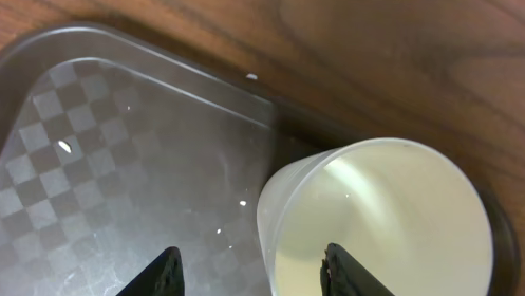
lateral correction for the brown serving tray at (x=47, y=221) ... Left.
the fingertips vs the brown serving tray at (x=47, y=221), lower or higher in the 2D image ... Lower.
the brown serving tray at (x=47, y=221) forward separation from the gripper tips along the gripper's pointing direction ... 7 cm.
